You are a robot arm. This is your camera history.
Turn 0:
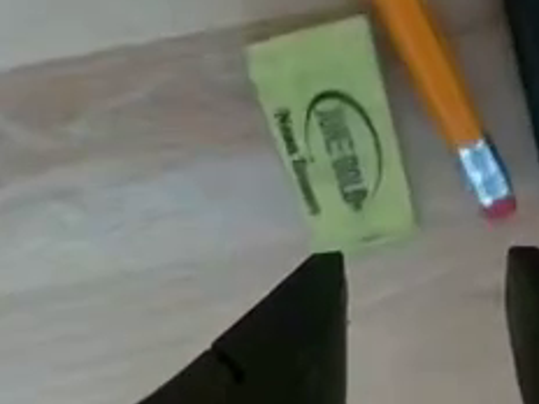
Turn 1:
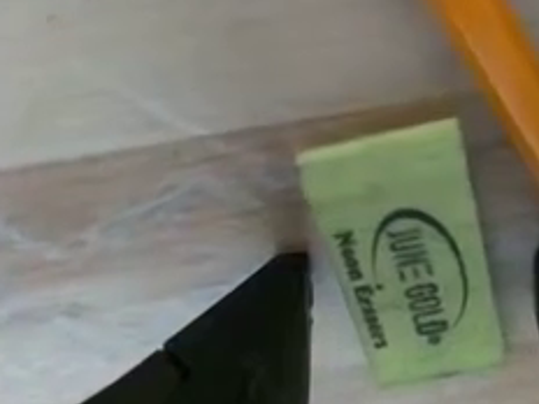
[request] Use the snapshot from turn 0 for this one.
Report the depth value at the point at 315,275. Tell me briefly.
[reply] Its depth is about 9.6cm.
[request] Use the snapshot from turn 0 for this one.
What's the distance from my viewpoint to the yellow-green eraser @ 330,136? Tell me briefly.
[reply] Looks like 12.2cm.
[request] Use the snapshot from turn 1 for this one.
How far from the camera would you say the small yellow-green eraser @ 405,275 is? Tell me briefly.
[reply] 9.7cm or so.
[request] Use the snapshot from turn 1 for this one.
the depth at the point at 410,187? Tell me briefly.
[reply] Somewhere near 8.9cm.
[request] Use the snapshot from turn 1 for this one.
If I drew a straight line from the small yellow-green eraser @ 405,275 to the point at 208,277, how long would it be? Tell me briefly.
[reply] About 2.8cm, straight-line.
